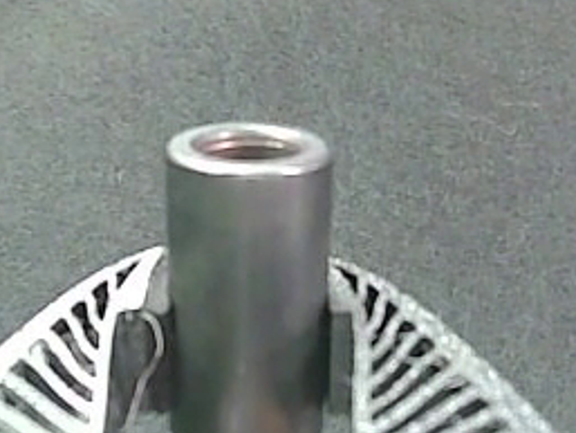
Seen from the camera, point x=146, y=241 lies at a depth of 276 millimetres.
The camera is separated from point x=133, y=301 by 122 millimetres.
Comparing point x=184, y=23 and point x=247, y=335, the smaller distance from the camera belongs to point x=247, y=335.
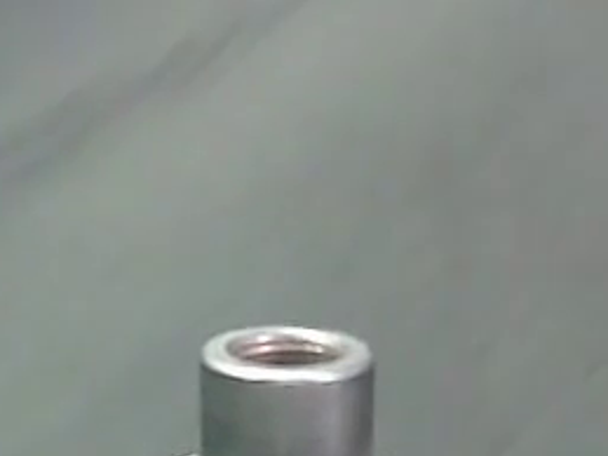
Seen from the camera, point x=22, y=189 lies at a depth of 298 millimetres.
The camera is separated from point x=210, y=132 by 321 millimetres.
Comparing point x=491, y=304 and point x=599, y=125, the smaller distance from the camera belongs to point x=491, y=304.
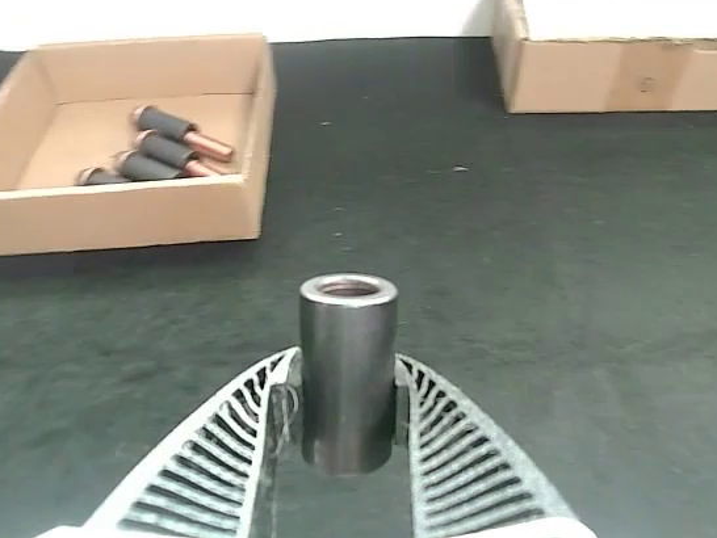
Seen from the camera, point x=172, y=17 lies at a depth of 465 millimetres.
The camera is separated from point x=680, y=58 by 376 millimetres.
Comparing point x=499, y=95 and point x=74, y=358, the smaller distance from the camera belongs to point x=74, y=358.
